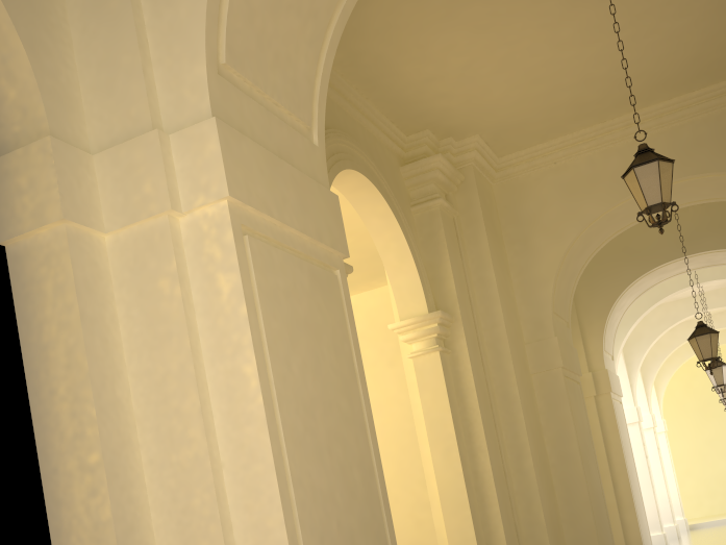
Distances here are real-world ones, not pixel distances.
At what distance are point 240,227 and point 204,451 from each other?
118 cm

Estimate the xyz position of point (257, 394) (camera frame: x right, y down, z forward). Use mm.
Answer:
(-527, 603, 4547)

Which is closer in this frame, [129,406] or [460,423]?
[129,406]

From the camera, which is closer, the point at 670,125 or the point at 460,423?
the point at 460,423

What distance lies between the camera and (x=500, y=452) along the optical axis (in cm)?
1133

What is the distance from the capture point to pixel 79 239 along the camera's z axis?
4771 mm

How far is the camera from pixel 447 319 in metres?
11.1

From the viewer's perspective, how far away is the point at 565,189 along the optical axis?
42.4 feet

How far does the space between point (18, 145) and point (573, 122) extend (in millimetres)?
8931

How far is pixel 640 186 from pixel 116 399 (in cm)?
585

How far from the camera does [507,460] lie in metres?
11.4

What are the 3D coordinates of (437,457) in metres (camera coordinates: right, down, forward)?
(0.89, 2.19, 10.70)

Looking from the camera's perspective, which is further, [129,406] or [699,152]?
[699,152]

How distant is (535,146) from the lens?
13.0 metres

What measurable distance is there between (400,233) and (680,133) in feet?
13.9

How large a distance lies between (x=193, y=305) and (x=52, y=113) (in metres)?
1.19

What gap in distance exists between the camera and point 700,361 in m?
14.4

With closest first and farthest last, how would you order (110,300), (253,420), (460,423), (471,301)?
(253,420), (110,300), (460,423), (471,301)

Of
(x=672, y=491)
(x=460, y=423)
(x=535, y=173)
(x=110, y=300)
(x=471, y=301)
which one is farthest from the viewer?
(x=672, y=491)

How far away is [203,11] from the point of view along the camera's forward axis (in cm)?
509

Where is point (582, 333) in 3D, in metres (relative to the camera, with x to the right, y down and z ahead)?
(4.06, 1.12, 16.89)

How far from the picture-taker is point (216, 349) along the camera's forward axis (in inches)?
185

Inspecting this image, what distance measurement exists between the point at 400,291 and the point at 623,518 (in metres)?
7.61
